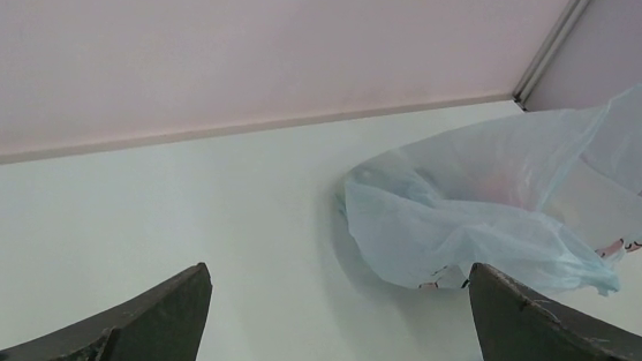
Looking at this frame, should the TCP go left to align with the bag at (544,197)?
no
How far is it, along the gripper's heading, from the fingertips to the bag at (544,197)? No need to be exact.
Around 26 centimetres to go.
